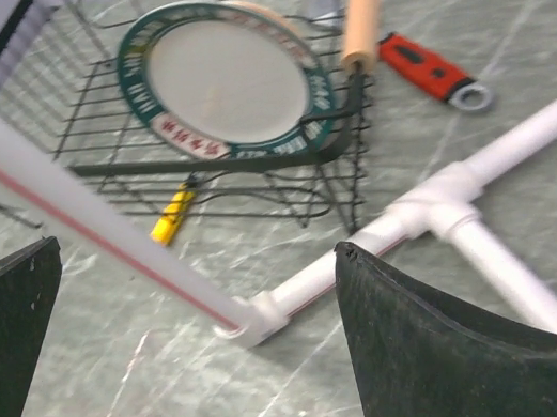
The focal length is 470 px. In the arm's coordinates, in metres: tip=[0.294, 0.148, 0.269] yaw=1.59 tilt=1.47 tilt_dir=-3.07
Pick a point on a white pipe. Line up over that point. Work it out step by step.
White pipe: pixel (536, 304)
Where the gripper would land: (355, 391)
Offset right in the picture ≈ 0.130 m
Offset up in the picture ≈ 0.040 m
Picture right, in the arm's axes = (cos(yaw), sin(yaw)) = (cos(1.59), sin(1.59)) = (-0.019, 1.000)
Picture up, in the arm's axes = (-sin(yaw), cos(yaw)) = (-1.000, -0.019)
Move = offset right × picture right + offset up × picture up = 0.130 × (-0.019, 1.000) + 0.040 × (-1.000, -0.019) = (-0.042, 0.129) m
Target = tip + move = (0.294, 0.148) + (-0.042, 0.129) = (0.252, 0.277) m
Distance to move = √((-0.042)² + 0.129²) = 0.136 m
Already lined up (within 0.02 m)? 0.136 ≥ 0.02, so no
